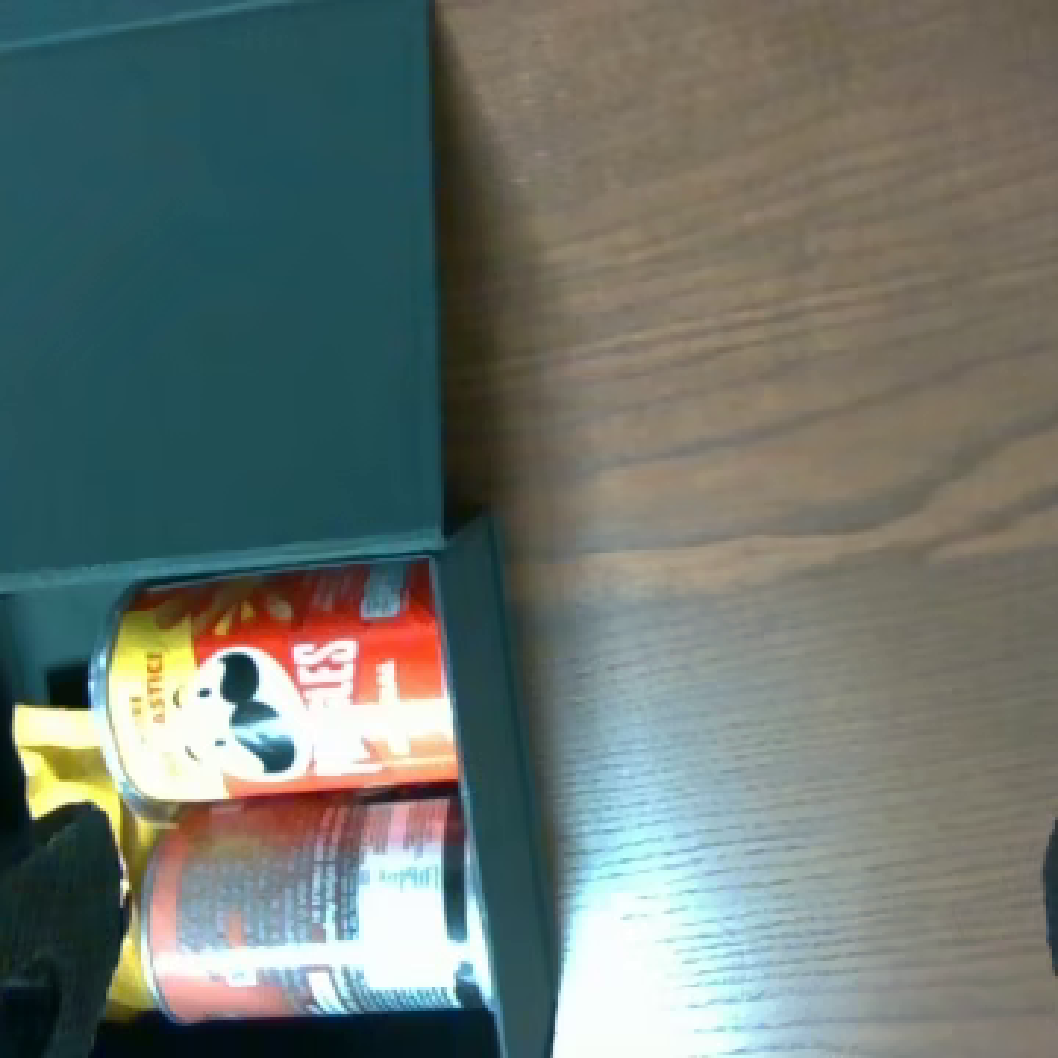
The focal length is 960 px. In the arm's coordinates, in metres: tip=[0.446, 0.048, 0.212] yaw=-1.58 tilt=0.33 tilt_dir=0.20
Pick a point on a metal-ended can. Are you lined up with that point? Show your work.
Metal-ended can: pixel (265, 674)
Where the gripper would land: (618, 557)
Gap right in the picture ~ -0.094 m
Gap up in the picture ~ -0.024 m
Picture right, in the arm's axes = (cos(yaw), sin(yaw)) = (cos(-1.58), sin(-1.58)) = (-0.009, -1.000)
Picture up, in the arm's axes = (-sin(yaw), cos(yaw)) = (1.000, -0.009)
Move = gap right * picture right + gap up * picture up = -0.094 * (-0.009, -1.000) + (-0.024) * (1.000, -0.009) = (-0.023, 0.094) m
Target = tip + move = (0.446, 0.048) + (-0.023, 0.094) = (0.423, 0.142) m
Distance to move = sqrt((-0.023)**2 + 0.094**2) = 0.097 m
Lined up (within 0.02 m)? 0.097 >= 0.02, so no
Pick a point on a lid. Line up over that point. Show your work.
Lid: pixel (101, 380)
Where the gripper would land: (618, 557)
Gap right in the picture ~ -0.142 m
Gap up in the picture ~ 0.055 m
Picture right, in the arm's axes = (cos(yaw), sin(yaw)) = (cos(-1.58), sin(-1.58)) = (-0.009, -1.000)
Picture up, in the arm's axes = (-sin(yaw), cos(yaw)) = (1.000, -0.009)
Move = gap right * picture right + gap up * picture up = -0.142 * (-0.009, -1.000) + 0.055 * (1.000, -0.009) = (0.056, 0.142) m
Target = tip + move = (0.446, 0.048) + (0.056, 0.142) = (0.502, 0.190) m
Distance to move = sqrt(0.056**2 + 0.142**2) = 0.153 m
Lined up already (within 0.02 m)? 0.153 >= 0.02, so no
